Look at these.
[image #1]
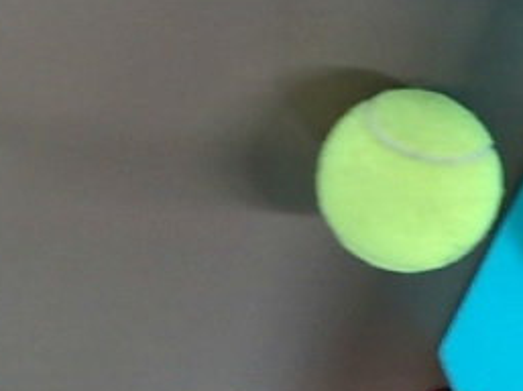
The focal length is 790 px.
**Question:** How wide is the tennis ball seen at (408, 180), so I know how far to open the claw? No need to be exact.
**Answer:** 7 centimeters

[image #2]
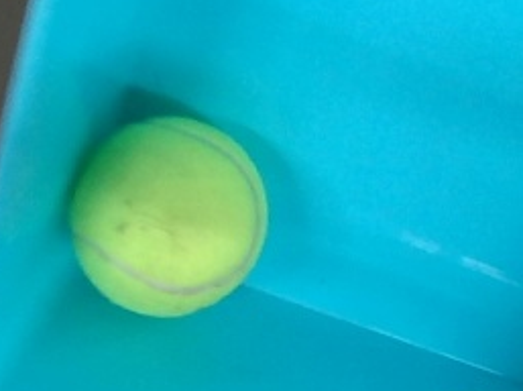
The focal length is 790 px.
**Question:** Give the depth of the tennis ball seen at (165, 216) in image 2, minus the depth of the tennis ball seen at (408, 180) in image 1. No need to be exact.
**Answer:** -5 centimeters

